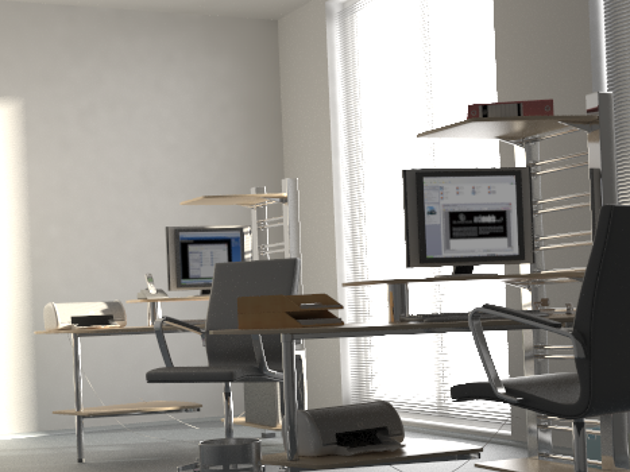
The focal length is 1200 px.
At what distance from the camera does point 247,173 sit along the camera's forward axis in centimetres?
898

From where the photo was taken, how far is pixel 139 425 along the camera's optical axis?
27.7 feet

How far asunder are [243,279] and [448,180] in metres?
1.68

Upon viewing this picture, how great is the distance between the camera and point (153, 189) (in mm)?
8642

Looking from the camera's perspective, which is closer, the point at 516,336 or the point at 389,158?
the point at 516,336

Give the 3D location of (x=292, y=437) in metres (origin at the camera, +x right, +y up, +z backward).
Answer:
(-0.08, -0.69, -4.04)

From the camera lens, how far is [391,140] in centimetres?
801

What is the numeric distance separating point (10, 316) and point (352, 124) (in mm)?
2687

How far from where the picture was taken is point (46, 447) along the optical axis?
7.39 metres

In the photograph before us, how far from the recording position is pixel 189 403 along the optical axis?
22.2ft

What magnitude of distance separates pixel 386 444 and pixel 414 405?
349 centimetres

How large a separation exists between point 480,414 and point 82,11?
399 centimetres

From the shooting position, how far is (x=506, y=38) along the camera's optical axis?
6529 mm

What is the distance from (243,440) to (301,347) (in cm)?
299

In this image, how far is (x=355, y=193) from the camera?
8.39m

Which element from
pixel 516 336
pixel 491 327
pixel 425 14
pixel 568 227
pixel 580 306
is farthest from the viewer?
pixel 425 14

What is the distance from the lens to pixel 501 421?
6.83m

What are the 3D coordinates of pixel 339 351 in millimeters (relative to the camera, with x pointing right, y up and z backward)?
(169, -808, -8334)

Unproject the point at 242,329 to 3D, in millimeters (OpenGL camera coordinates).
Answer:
(-257, -331, -4202)

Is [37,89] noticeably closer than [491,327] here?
No

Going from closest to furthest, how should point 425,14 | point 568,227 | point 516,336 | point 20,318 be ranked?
point 568,227
point 516,336
point 425,14
point 20,318

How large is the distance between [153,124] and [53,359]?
6.01 feet

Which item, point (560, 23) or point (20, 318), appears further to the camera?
point (20, 318)
